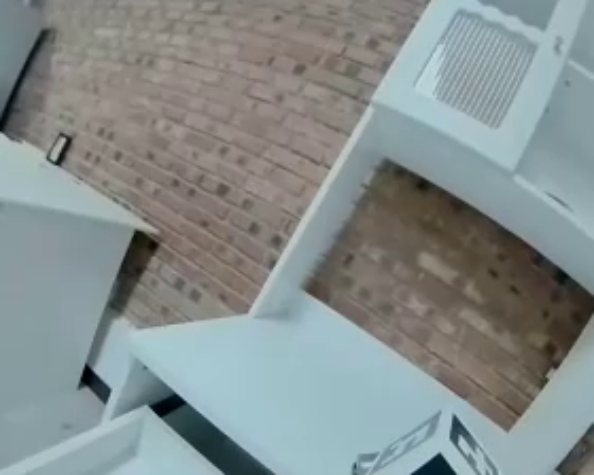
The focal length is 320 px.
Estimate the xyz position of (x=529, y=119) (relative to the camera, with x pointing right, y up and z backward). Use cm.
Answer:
(43.4, 24.3, -56.3)

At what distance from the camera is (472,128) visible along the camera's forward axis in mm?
593

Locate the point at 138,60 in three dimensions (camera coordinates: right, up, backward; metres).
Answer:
(-0.664, 0.823, -1.326)

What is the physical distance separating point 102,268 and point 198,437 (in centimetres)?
71.6

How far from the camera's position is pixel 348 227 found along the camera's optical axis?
3.120 ft

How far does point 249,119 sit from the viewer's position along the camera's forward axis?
1108 mm

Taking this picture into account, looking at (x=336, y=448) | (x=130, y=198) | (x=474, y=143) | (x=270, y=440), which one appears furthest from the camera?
(x=130, y=198)

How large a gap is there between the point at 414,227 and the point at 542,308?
1.367 feet

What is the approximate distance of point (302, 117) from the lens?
3.469 ft

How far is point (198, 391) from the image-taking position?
0.301 m

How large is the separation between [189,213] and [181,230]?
0.067 metres

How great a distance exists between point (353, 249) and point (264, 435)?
0.699m

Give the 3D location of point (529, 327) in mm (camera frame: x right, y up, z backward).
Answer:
(642, -208, -768)

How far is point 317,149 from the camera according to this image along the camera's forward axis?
3.366 ft

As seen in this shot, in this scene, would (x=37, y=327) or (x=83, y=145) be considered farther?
(x=83, y=145)

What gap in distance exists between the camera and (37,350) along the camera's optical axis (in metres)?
0.790

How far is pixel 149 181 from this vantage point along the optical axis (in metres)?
1.194

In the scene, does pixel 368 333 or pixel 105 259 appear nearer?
pixel 368 333

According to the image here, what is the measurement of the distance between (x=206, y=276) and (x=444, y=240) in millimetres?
745

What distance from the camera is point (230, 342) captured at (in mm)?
473

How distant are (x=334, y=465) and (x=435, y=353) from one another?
62.9cm

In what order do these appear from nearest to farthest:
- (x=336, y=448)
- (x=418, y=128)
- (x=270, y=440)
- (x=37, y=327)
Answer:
(x=270, y=440), (x=336, y=448), (x=418, y=128), (x=37, y=327)
